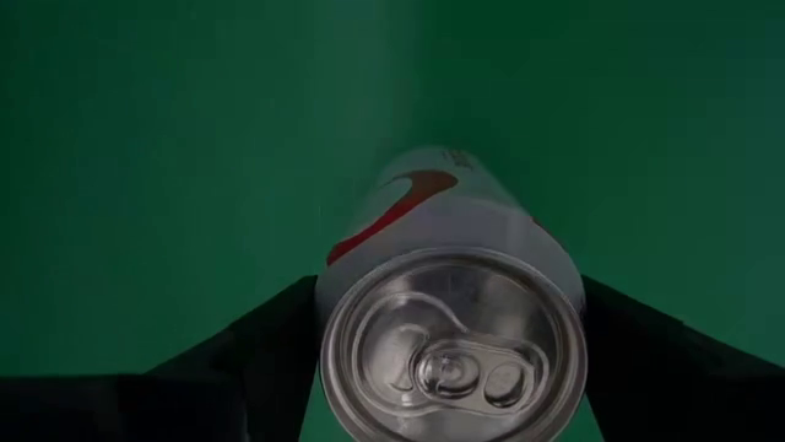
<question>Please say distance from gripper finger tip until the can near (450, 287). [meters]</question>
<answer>0.028m</answer>
